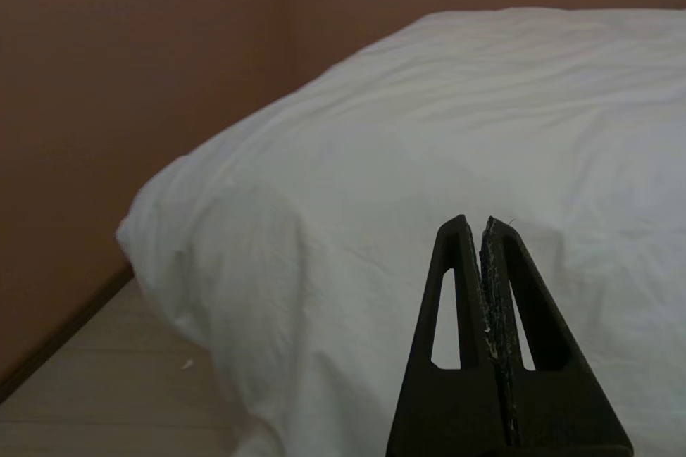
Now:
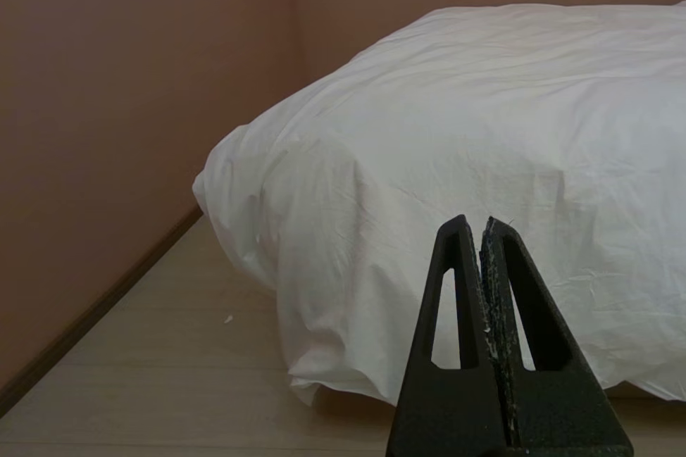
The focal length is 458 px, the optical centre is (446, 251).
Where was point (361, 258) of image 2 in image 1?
[303, 341]
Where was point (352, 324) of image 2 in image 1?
[293, 423]
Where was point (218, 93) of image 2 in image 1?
[195, 104]
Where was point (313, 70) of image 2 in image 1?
[305, 76]
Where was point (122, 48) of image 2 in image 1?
[76, 58]
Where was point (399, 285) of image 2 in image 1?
[351, 376]
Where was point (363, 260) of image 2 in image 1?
[306, 344]
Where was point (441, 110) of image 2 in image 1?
[409, 148]
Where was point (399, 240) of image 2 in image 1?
[352, 319]
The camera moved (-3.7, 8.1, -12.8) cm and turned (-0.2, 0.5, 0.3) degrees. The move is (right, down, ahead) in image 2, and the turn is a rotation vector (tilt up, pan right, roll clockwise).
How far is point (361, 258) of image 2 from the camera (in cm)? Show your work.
Same point in image 1: (303, 341)
Lens distortion: small
Without the rotation = (303, 341) rotated by (0.2, -0.5, -0.3) degrees = (299, 340)
Shift in y = 340 - 258 = 82 px
Pixels from centre = 340 - 251 = 89 px
Depth = (focal length * move down - pixels from centre * move ahead) / shift = (458 * 8.1 - 89 * (-12.8)) / 82 = (3709.8 - (-1139.2)) / 82 = 4849 / 82 = 59.1 cm
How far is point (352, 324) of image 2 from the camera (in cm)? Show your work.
Same point in image 1: (293, 423)
Lens distortion: small
Without the rotation = (293, 423) rotated by (0.2, -0.5, -0.3) degrees = (290, 422)
Shift in y = 422 - 324 = 98 px
Pixels from centre = 422 - 251 = 171 px
Depth = (focal length * move down - pixels from centre * move ahead) / shift = (458 * 8.1 - 171 * (-12.8)) / 98 = (3709.8 - (-2188.8)) / 98 = 5898.6 / 98 = 60.2 cm
